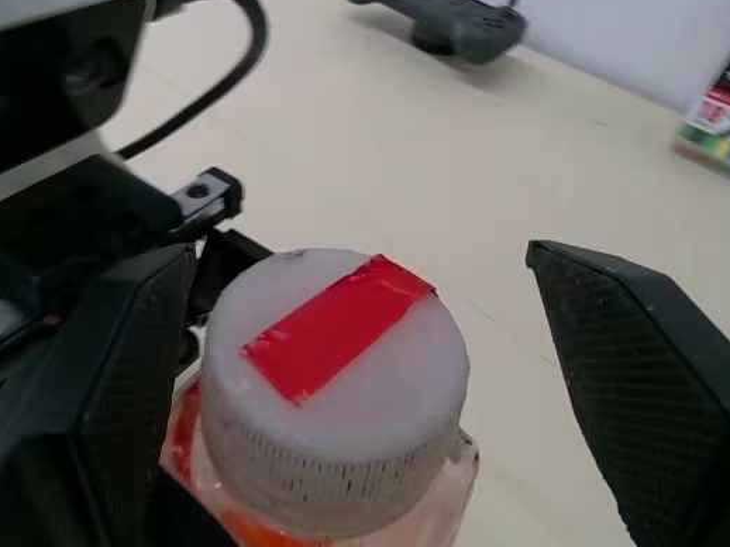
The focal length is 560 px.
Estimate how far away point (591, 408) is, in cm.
8.1
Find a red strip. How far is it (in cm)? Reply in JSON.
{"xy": [316, 341], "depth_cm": 9.1}
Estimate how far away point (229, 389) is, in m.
0.085
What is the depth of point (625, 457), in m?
0.072
